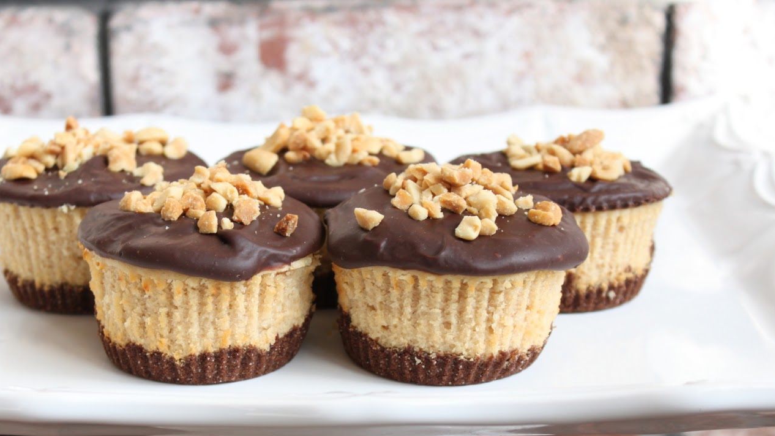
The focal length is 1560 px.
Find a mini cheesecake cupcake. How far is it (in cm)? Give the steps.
Pixel: (449, 274)
Opposite edges: (338, 289), (586, 252)
Size in the image = √((586 − 338)² + (289 − 252)²) = 251 px
Real size ≈ 7.0 cm
Depth = focal length × real size / size in the image = 1560 × 7.0 / 251 = 43.5 cm
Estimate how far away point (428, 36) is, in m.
0.593
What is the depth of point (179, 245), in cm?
41.9
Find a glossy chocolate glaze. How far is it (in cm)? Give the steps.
Pixel: (444, 245)
Opposite edges: (329, 233), (586, 251)
Size in the image = √((586 − 329)² + (251 − 233)²) = 258 px
Real size ≈ 7.0 cm
Depth = focal length × real size / size in the image = 1560 × 7.0 / 258 = 42.3 cm
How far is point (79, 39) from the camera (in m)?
0.586
